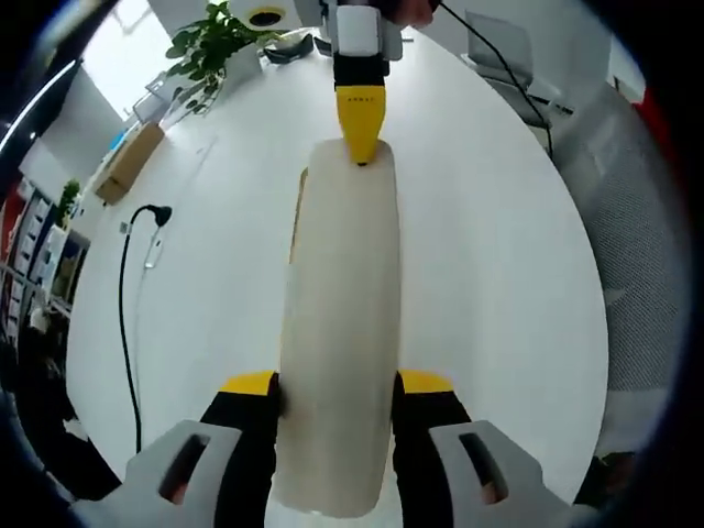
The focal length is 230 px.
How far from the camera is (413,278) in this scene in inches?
7.17

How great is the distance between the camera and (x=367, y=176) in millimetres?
125

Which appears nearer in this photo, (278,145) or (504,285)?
(504,285)

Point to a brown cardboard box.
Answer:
(129, 164)

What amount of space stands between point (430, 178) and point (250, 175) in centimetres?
23.0

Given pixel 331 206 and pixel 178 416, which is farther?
pixel 178 416

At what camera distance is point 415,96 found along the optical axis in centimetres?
29.9

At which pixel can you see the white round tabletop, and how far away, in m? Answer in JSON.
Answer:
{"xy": [484, 275], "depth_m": 0.170}

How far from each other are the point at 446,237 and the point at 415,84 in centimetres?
34.2

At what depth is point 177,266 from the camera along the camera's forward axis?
9.79 inches

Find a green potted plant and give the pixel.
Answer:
(209, 45)

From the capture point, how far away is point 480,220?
7.47 inches

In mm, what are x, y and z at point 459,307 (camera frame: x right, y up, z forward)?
(89, -32, 165)

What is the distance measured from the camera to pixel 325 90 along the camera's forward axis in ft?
1.19

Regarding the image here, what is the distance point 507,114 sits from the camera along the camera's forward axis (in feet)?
0.82

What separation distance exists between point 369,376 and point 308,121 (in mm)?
360

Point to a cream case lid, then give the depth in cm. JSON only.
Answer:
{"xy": [338, 331], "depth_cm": 9.7}

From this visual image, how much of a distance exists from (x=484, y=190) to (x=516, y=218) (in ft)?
0.15

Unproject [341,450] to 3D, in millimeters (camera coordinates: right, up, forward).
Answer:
(-2, -81, 79)

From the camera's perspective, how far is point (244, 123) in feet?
1.21

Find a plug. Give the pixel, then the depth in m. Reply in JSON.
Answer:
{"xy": [163, 215], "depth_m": 0.291}

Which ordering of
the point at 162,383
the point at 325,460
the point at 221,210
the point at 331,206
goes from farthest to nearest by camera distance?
1. the point at 221,210
2. the point at 162,383
3. the point at 331,206
4. the point at 325,460
